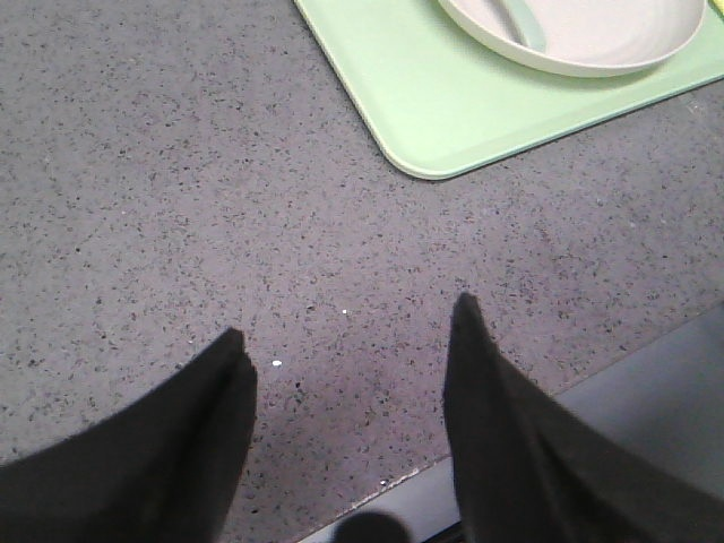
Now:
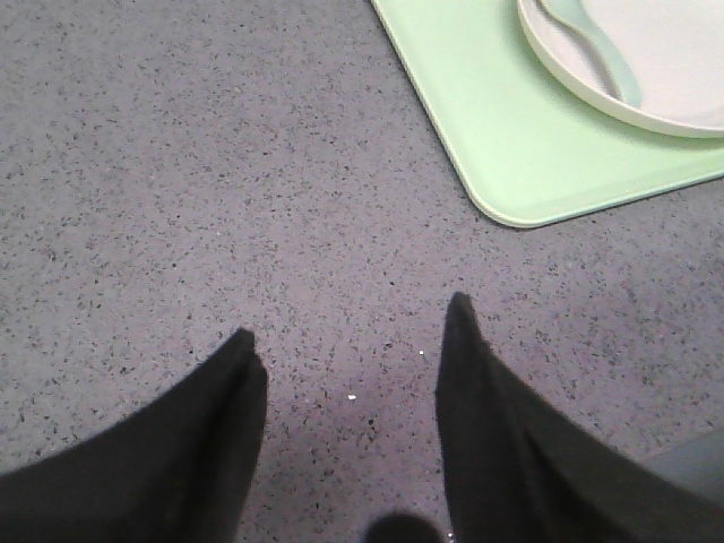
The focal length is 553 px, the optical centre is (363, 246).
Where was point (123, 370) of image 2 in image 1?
[32, 362]
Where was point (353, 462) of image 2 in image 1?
[282, 426]
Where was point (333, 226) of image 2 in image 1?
[246, 195]
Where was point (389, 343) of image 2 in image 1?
[312, 306]
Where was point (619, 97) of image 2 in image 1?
[524, 44]
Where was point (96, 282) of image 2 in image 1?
out of view
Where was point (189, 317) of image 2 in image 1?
[98, 301]
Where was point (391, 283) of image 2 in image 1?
[310, 246]
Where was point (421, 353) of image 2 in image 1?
[344, 312]
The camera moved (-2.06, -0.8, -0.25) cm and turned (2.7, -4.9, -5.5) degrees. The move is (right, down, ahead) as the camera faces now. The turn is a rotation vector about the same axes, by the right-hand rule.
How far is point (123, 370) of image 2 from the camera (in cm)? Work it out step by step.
Match in image 1: (32, 362)
Lens distortion: small
With the camera's turn undone = (32, 362) rotated by (-2.7, 4.9, 5.5) degrees = (80, 354)
Shift in x = 80 - 123 = -43 px
Pixels from centre = 80 - 363 = -283 px
Depth = (focal length * move right - pixels from centre * move ahead) / shift = (553 * (-2.06) - (-283) * (-0.25)) / (-43) = (-1139.18 - 70.75) / (-43) = -1209.93 / (-43) = 28.1 cm
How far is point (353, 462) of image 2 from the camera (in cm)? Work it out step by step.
Match in image 1: (282, 426)
Lens distortion: small
With the camera's turn undone = (282, 426) rotated by (-2.7, 4.9, 5.5) degrees = (311, 447)
Shift in x = 311 - 353 = -42 px
Pixels from centre = 311 - 363 = -52 px
Depth = (focal length * move right - pixels from centre * move ahead) / shift = (553 * (-2.06) - (-52) * (-0.25)) / (-42) = (-1139.18 - 13) / (-42) = -1152.18 / (-42) = 27.4 cm
